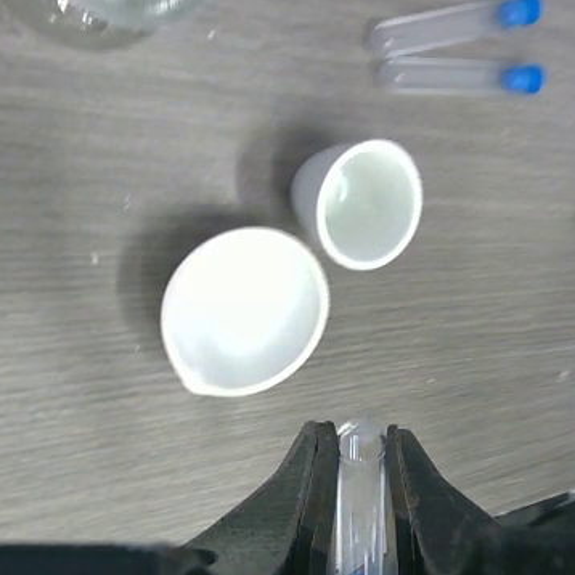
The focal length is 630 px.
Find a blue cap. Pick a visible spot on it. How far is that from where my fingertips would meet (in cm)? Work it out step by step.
Where the fingertips would meet: at (360, 439), depth ≈ 14.9 cm
Blue cap: at (521, 12), depth ≈ 26.5 cm
Ahead = object depth - fingertip depth = 26.5 - 14.9 = 11.6 cm
Right of the fingertips ≈ 6.6 cm
Down from the fingertips ≈ -16.6 cm
Total distance = sqrt(ahead^2 + right^2 + down^2) = sqrt(11.6^2 + 6.6^2 + (-16.6)^2) = 21.3 cm
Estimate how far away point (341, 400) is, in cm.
30.2
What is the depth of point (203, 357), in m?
0.234
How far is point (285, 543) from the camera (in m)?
0.079
